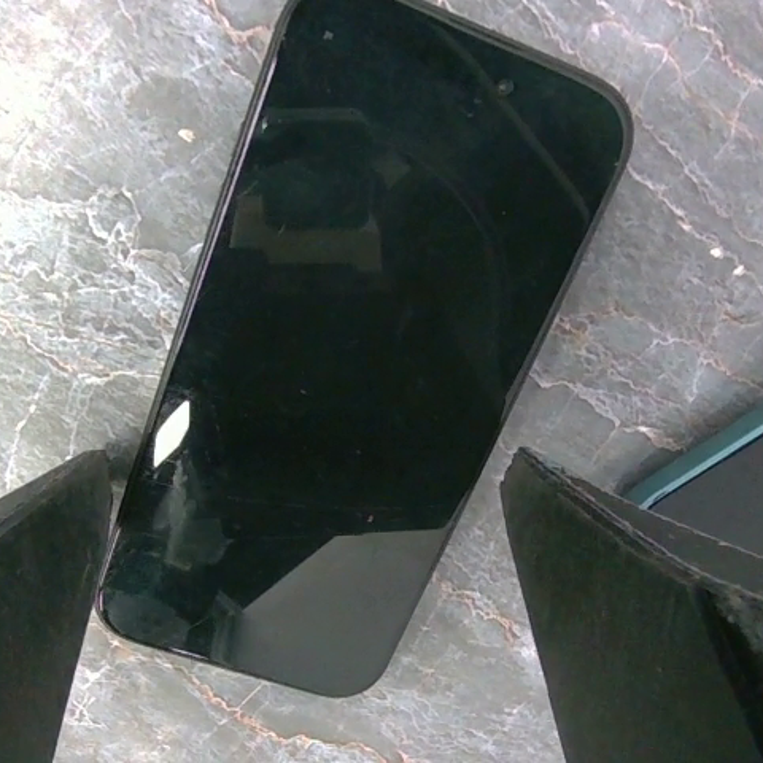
[request] Gripper needs to go left or right to reach the phone @ (374, 342)?
[reply] Right, that's it.
[request] If I'm looking through this camera, how far away is the phone @ (374, 342)? A rough figure will do.
[reply] Depth: 6 inches.
